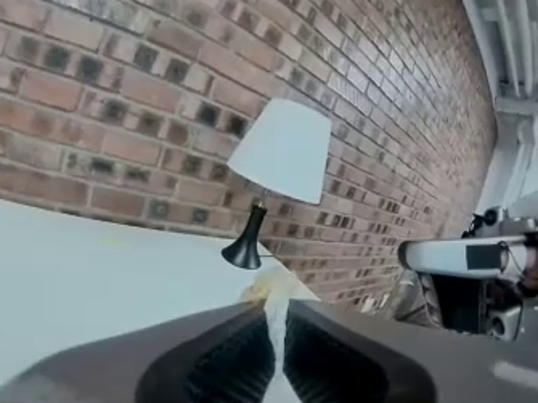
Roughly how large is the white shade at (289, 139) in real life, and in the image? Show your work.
True span ≈ 17.2 cm
Edge pixels: (270, 190), (303, 106)
Apparent span = √((303 − 270)² + (190 − 106)²) = 90 px
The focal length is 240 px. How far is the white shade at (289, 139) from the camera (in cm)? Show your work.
Depth = focal length × true span / apparent span = 240 × 17.2 / 90 = 45.9 cm
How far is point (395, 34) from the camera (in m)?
0.807
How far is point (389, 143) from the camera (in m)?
0.958
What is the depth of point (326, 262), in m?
0.942
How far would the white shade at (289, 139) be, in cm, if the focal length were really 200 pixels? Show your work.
Depth = focal length × true span / apparent span = 200 × 17.2 / 90 = 38.2 cm
